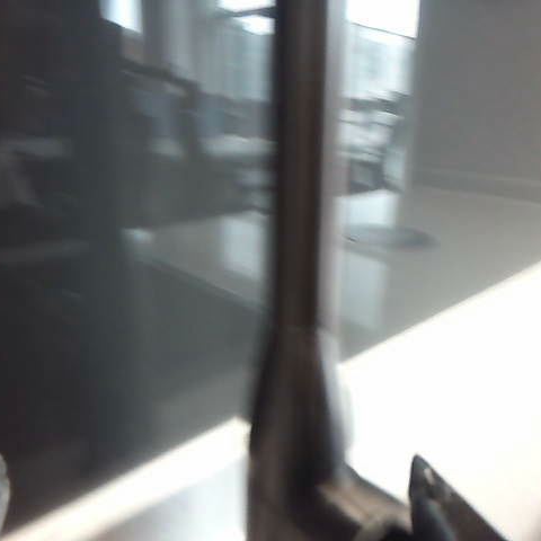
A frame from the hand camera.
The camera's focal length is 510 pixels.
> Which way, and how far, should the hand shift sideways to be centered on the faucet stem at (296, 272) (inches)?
I'd say 1.0 inches right.
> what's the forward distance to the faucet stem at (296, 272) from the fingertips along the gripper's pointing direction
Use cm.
Estimated 9.4 centimeters.
